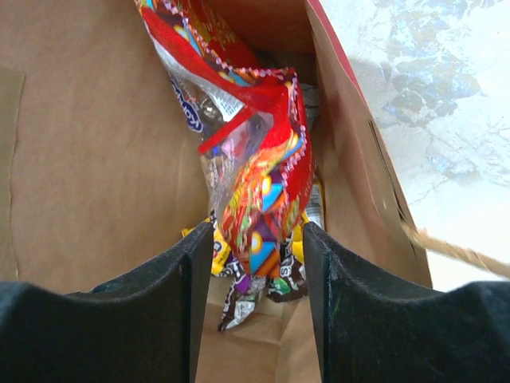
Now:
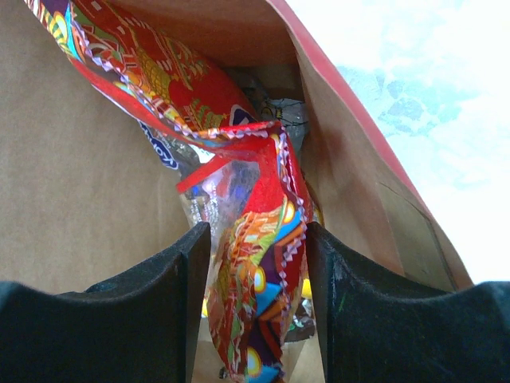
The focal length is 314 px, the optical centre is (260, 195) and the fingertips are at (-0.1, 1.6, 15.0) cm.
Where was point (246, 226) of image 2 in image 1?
[258, 158]
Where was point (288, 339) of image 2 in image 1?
[283, 299]
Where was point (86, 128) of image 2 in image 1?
[131, 83]
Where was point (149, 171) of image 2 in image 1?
[175, 135]
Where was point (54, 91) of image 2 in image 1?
[112, 46]
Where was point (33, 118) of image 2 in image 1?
[93, 66]
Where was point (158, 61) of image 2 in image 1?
[204, 23]
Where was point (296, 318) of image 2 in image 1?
[292, 281]
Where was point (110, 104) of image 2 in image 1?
[154, 64]
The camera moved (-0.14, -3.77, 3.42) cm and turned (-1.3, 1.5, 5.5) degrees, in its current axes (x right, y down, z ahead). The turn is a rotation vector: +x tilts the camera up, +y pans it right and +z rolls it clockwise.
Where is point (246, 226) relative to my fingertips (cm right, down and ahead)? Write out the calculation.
In image 1: (258, 158)
Lens distortion: small
Corrected for the turn = (258, 158) rotated by (1.3, -1.5, -5.5) degrees = (246, 151)
Shift in y = 151 - 226 = -75 px
Pixels from centre = 151 - 195 = -44 px
Depth = (focal length * move down - pixels from centre * move ahead) / shift = (314 * (-3.77) - (-44) * 3.42) / (-75) = (-1183.78 - (-150.48)) / (-75) = -1033.3 / (-75) = 13.8 cm
Right of the camera = (x - centre x) * depth / focal length = (246 - 260) * 13.8 / 314 = -0.6 cm
Down from the camera = (y - centre y) * depth / focal length = (226 - 195) * 13.8 / 314 = 1.4 cm
From the fingertips = (right, down, depth) - fingertips = (-0.6, 1.4, 13.8) - (-0.1, 1.6, 15.0) = (-0.5, -0.2, -1.2) cm
Would closing now pinch that exact spot? maybe
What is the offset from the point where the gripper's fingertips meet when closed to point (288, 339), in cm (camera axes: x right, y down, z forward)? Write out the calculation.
In image 1: (283, 299)
Lens distortion: small
Corrected for the turn = (283, 299) rotated by (1.3, -1.5, -5.5) degrees = (284, 289)
Shift in y = 289 - 339 = -50 px
Pixels from centre = 289 - 195 = 94 px
Depth = (focal length * move down - pixels from centre * move ahead) / shift = (314 * (-3.77) - 94 * 3.42) / (-50) = (-1183.78 - 321.48) / (-50) = -1505.26 / (-50) = 30.1 cm
Right of the camera = (x - centre x) * depth / focal length = (288 - 260) * 30.1 / 314 = 2.7 cm
Down from the camera = (y - centre y) * depth / focal length = (339 - 195) * 30.1 / 314 = 13.8 cm
From the fingertips = (right, down, depth) - fingertips = (2.7, 13.8, 30.1) - (-0.1, 1.6, 15.0) = (2.8, 12.2, 15.1) cm
Would closing now pinch that exact spot? no
